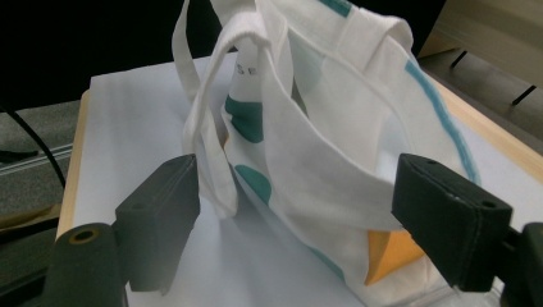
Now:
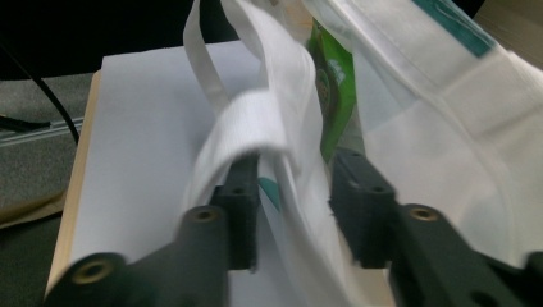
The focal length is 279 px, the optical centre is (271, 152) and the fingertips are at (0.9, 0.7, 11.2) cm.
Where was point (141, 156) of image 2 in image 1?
[131, 159]
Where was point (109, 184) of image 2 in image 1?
[103, 185]
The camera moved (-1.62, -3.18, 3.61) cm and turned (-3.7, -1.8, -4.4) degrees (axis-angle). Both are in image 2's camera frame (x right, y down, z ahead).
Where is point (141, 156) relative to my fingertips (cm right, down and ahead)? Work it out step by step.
Same point in image 1: (131, 159)
Lens distortion: small
Corrected for the turn = (131, 159) rotated by (3.7, 1.8, 4.4) degrees = (142, 131)
Disparity in y = 131 - 156 = -25 px
Pixels from centre = 131 - 152 = -21 px
Depth = (focal length × move down - pixels from centre × move ahead) / disparity = (279 × (-3.18) - (-21) × 3.61) / (-25) = (-887.22 - (-75.81)) / (-25) = -811.41 / (-25) = 32.5 cm
Right of the camera = (x - centre x) × depth / focal length = (141 - 271) × 32.5 / 279 = -15.1 cm
Down from the camera = (y - centre y) × depth / focal length = (156 - 152) × 32.5 / 279 = 0.5 cm
From the fingertips = (right, down, depth) - fingertips = (-15.1, 0.5, 32.5) - (0.9, 0.7, 11.2) = (-16.0, -0.2, 21.3) cm
Between the fingers? no
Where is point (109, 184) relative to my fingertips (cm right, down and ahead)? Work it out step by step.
Same point in image 1: (103, 185)
Lens distortion: small
Corrected for the turn = (103, 185) rotated by (3.7, 1.8, 4.4) degrees = (114, 154)
Disparity in y = 154 - 184 = -30 px
Pixels from centre = 154 - 152 = 2 px
Depth = (focal length × move down - pixels from centre × move ahead) / disparity = (279 × (-3.18) - 2 × 3.61) / (-30) = (-887.22 - 7.22) / (-30) = -894.44 / (-30) = 29.8 cm
Right of the camera = (x - centre x) × depth / focal length = (109 - 271) × 29.8 / 279 = -17.3 cm
Down from the camera = (y - centre y) × depth / focal length = (184 - 152) × 29.8 / 279 = 3.4 cm
From the fingertips = (right, down, depth) - fingertips = (-17.3, 3.4, 29.8) - (0.9, 0.7, 11.2) = (-18.2, 2.7, 18.6) cm
Between the fingers? no
